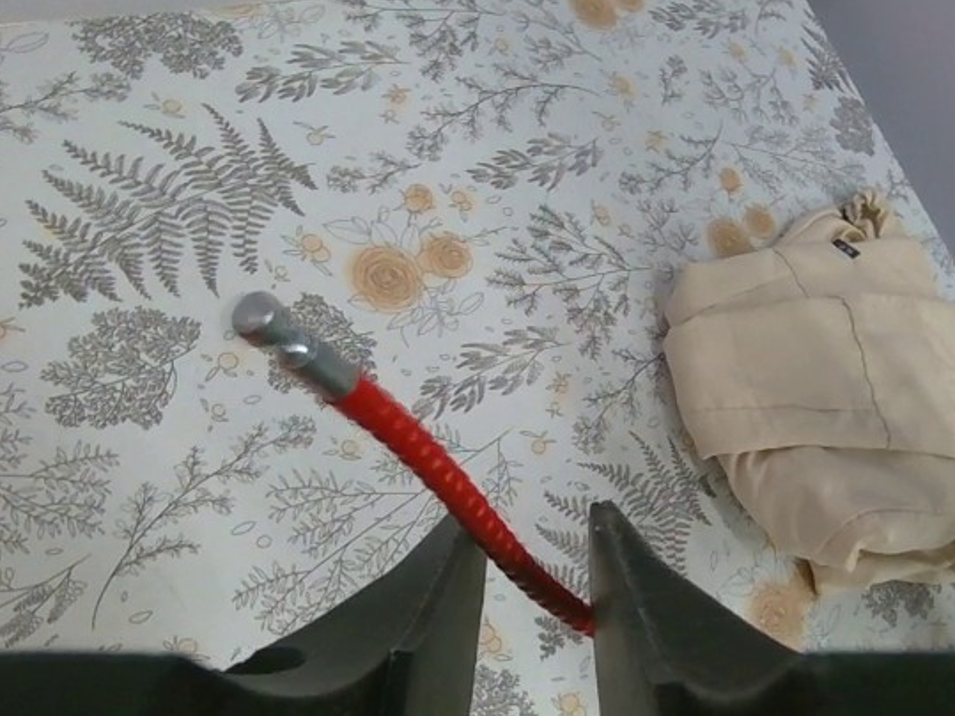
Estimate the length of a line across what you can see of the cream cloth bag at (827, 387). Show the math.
Physical span ≈ 23.8 cm
Opposite edges: (778, 241), (893, 578)
Span in the image = √((893 − 778)² + (578 − 241)²) = 356 px
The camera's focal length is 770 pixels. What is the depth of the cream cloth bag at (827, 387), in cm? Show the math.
Distance = focal length × physical span / span in the image = 770 × 23.8 / 356 = 51.5 cm
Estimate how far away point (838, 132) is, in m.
0.655
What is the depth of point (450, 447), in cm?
41.3
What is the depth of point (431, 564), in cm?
10.7
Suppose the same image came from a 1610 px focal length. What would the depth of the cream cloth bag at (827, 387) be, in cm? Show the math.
Distance = focal length × physical span / span in the image = 1610 × 23.8 / 356 = 107.6 cm
